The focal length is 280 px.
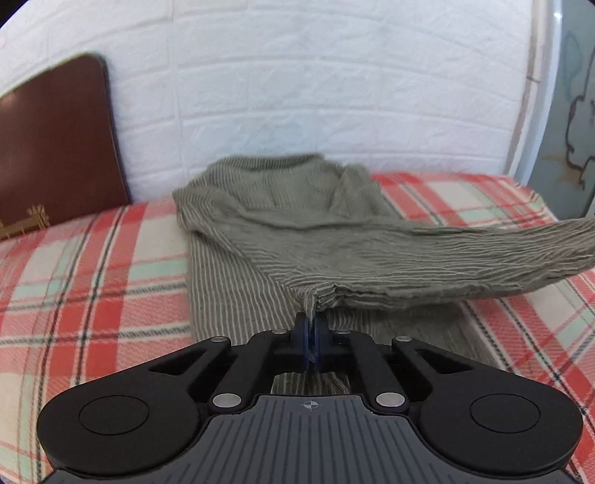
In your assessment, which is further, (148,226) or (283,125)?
(283,125)

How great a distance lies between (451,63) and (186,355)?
544 millimetres

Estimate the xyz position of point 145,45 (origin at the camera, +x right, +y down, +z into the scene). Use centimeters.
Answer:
(-20.4, -26.2, 26.0)

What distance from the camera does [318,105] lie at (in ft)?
1.245

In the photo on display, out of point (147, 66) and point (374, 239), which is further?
point (147, 66)

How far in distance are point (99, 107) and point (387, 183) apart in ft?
1.406

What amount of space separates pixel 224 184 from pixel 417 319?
25.6 centimetres

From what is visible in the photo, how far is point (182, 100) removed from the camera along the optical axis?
326 millimetres

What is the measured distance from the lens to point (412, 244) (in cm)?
23.6

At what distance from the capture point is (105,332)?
0.198 m

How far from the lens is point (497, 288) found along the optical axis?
18.4 cm

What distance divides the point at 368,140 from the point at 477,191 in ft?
0.674

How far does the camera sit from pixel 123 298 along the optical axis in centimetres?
23.0

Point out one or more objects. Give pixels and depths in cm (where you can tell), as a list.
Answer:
- brown padded headboard (56, 148)
- white brick-pattern wall (298, 93): 36.2 cm
- grey-green striped garment (298, 223): 26.1 cm

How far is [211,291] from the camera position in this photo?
0.715 feet

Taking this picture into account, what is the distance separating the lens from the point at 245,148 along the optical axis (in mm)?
395

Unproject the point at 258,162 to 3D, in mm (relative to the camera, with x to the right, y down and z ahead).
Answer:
(-52, -107, 367)

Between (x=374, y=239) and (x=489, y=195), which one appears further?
(x=489, y=195)
